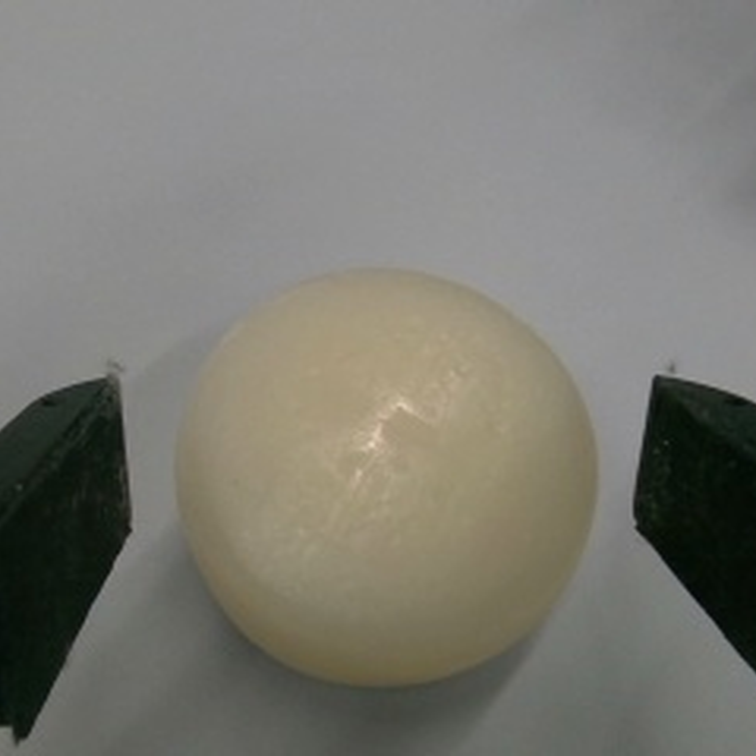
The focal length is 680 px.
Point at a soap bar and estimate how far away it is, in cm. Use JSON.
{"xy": [389, 439], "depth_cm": 9.7}
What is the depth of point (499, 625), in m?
0.094
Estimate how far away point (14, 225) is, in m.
0.161
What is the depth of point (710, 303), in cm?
15.6
